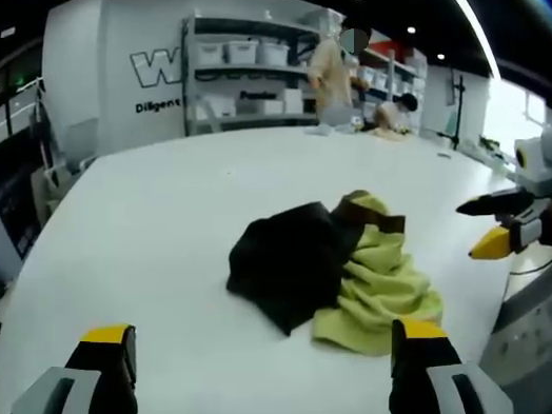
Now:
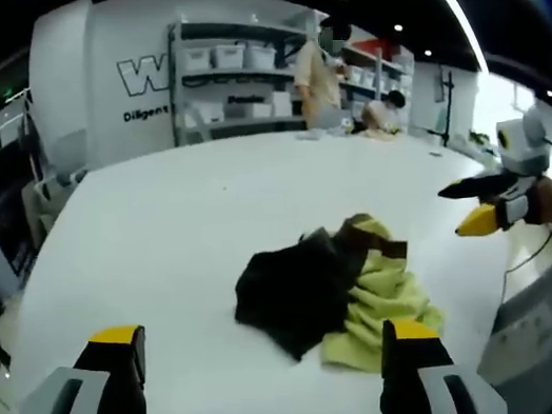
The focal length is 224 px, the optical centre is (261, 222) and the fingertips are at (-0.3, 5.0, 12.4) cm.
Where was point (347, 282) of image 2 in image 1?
[341, 257]
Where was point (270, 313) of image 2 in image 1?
[262, 285]
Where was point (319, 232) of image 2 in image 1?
[314, 203]
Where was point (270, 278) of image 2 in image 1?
[264, 248]
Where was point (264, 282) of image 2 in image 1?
[259, 251]
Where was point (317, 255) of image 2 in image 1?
[312, 223]
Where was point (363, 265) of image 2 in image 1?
[360, 240]
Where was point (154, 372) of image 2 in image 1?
[145, 355]
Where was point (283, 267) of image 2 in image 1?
[278, 235]
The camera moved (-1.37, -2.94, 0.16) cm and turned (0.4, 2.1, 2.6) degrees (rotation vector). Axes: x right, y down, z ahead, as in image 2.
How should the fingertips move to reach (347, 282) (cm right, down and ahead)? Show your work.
Same point in image 1: (341, 257)
Lens distortion: too large to triangulate
Depth ≈ 20.8 cm
Right of the camera ≈ 8.6 cm
Down from the camera ≈ 6.0 cm
Offset = (right, down, depth) − fingertips = (8.6, 6.0, 20.8) − (-0.3, 5.0, 12.4) = (8.9, 1.0, 8.4) cm
Between the fingers? no
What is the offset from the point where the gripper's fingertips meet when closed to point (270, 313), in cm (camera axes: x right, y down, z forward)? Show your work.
Same point in image 1: (262, 285)
Lens distortion: too large to triangulate
Depth ≈ 22.4 cm
Right of the camera ≈ 0.9 cm
Down from the camera ≈ 9.6 cm
Offset = (right, down, depth) − fingertips = (0.9, 9.6, 22.4) − (-0.3, 5.0, 12.4) = (1.2, 4.6, 10.0) cm
Between the fingers? no
